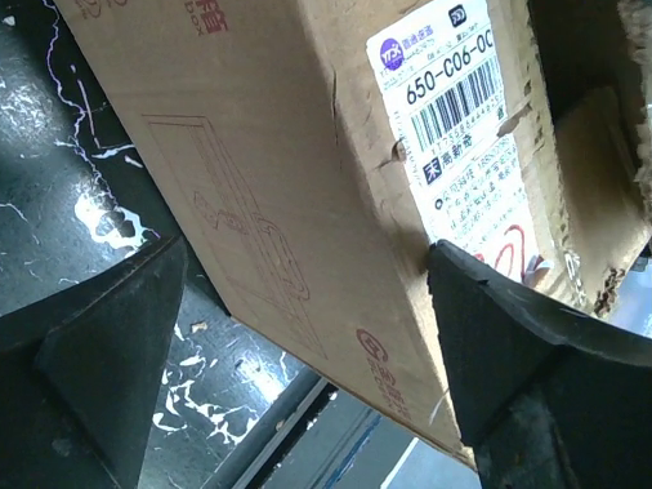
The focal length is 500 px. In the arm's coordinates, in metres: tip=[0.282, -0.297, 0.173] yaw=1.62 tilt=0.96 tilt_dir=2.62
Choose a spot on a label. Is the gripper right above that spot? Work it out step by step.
Label: pixel (434, 63)
Where the gripper would land: (124, 193)
Offset right in the image ~ 0.025 m
Offset up in the image ~ 0.053 m
Image right, in the arm's axes = (cos(yaw), sin(yaw)) = (cos(1.62), sin(1.62)) = (-0.049, 0.999)
Image up, in the arm's axes = (-sin(yaw), cos(yaw)) = (-0.999, -0.049)
Move = offset right * image right + offset up * image up = 0.025 * (-0.049, 0.999) + 0.053 * (-0.999, -0.049) = (-0.054, 0.022) m
New position = tip + move = (0.282, -0.297) + (-0.054, 0.022) = (0.228, -0.275) m
Distance to move = sqrt((-0.054)**2 + 0.022**2) = 0.058 m
Lined up (within 0.02 m)? 0.058 >= 0.02, so no
